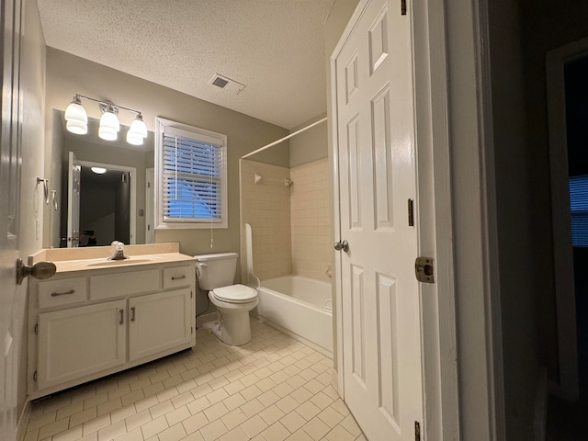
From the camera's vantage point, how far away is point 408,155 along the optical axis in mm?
747

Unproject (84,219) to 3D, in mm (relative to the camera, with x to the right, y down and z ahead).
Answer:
(-1714, -11, 1865)

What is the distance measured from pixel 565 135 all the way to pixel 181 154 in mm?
2951

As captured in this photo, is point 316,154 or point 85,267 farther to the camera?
point 316,154

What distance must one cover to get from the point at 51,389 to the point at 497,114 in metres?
2.43

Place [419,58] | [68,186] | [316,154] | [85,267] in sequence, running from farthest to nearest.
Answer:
1. [316,154]
2. [68,186]
3. [85,267]
4. [419,58]

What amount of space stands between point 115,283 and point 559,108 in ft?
9.82

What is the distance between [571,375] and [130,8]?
3.45 metres

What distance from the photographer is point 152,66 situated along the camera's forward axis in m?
1.96

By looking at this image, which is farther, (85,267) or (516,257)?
(85,267)

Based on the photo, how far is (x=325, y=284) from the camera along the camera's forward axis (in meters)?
2.70

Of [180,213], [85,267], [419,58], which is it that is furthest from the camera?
[180,213]

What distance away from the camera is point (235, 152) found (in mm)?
2736

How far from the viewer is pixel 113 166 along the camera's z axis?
2.04 m

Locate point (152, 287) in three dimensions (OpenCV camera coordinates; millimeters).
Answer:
(-1040, 488, 1674)

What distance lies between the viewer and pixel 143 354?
1604mm

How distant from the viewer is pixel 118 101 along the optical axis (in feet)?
6.68

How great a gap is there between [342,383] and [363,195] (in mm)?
1075

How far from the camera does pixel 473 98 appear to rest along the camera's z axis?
0.51m

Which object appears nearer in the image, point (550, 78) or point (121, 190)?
point (550, 78)

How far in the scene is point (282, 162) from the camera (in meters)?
3.19

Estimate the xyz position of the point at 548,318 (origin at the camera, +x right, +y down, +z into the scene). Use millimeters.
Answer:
(1541, 591, 1381)

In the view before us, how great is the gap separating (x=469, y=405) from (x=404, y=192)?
0.57 metres
